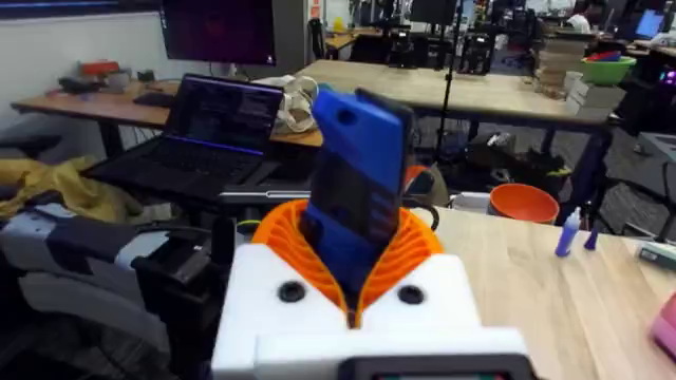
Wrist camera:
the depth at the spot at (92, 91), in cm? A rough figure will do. That's 172 centimeters.
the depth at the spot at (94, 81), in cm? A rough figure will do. That's 169 centimeters.
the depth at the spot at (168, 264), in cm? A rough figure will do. That's 35 centimeters.
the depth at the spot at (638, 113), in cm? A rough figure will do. That's 386 centimeters.
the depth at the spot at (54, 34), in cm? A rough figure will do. That's 164 centimeters.
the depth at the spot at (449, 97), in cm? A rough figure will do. That's 224 centimeters.
